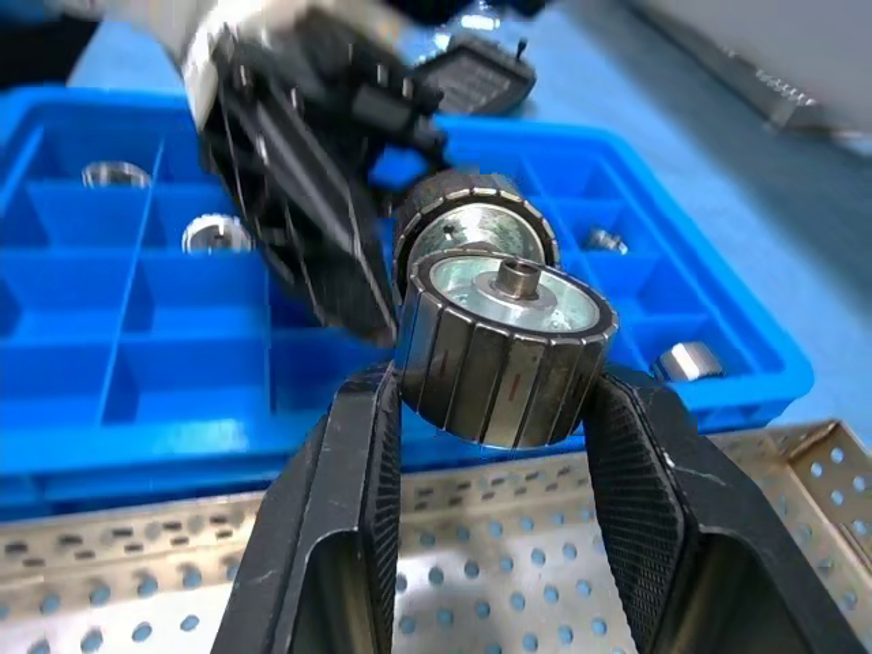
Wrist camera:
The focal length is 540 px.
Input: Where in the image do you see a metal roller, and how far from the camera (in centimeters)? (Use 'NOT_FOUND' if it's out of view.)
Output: (506, 349), 7.9 cm
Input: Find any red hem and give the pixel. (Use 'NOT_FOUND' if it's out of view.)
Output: NOT_FOUND
